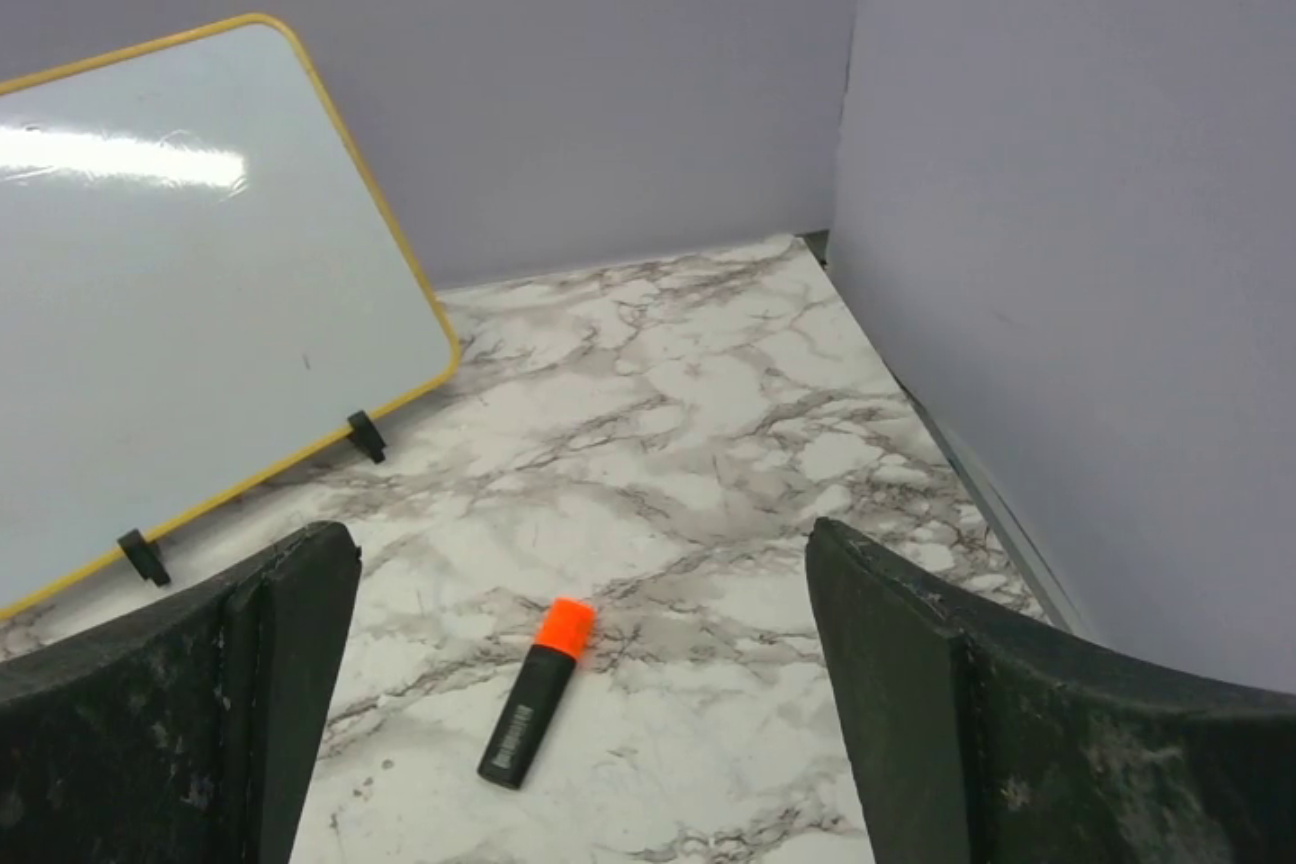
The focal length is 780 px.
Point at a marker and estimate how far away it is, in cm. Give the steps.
Pixel: (555, 648)
Opposite edges: (496, 781), (578, 601)
Span in the image = sqrt((578 - 496)**2 + (781 - 601)**2) = 198 px
Actual span ~ 10.4 cm
Distance = focal length * actual span / span in the image = 780 * 10.4 / 198 = 41.0 cm
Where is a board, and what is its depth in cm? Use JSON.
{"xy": [137, 296], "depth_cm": 48.9}
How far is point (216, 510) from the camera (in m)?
0.54
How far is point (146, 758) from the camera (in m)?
0.08
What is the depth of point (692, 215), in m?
0.72
